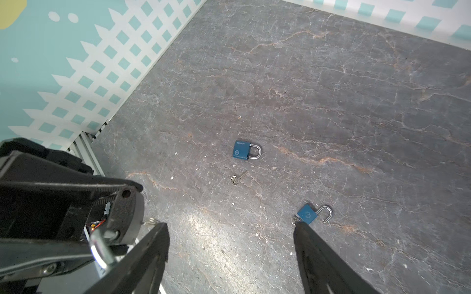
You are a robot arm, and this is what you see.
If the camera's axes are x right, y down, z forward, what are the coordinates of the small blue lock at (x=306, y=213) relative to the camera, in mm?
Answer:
(134, 122, 293)
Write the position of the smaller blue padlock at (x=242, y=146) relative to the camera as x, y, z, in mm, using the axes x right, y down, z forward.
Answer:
(25, 12, 367)
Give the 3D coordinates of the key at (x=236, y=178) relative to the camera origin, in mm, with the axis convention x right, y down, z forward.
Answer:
(11, 77, 364)
